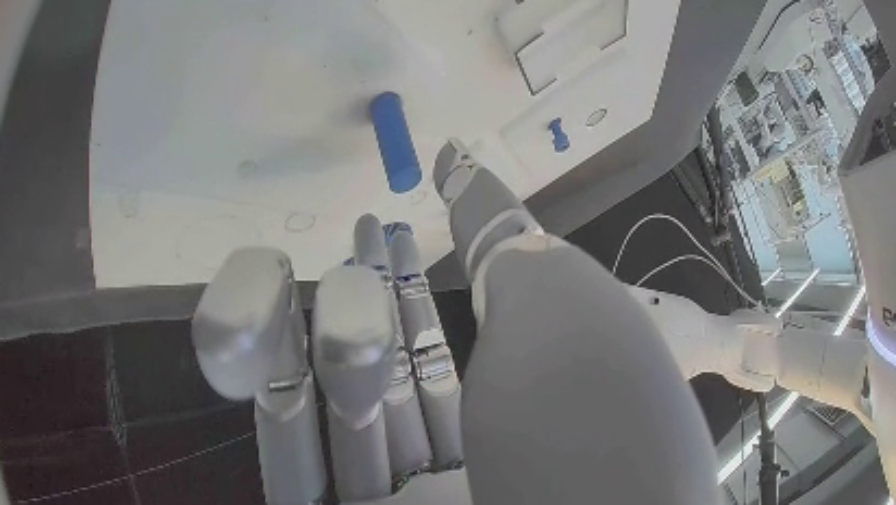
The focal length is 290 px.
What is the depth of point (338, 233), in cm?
23.6
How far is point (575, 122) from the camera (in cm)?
24.3
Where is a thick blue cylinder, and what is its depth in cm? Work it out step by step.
Location: (399, 153)
Endpoints: (381, 93), (408, 190)
Size in the image = √((408 - 381)² + (190 - 93)²) = 101 px
Real size ≈ 4.7 cm
Depth = focal length × real size / size in the image = 290 × 4.7 / 101 = 13.5 cm
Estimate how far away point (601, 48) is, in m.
0.145
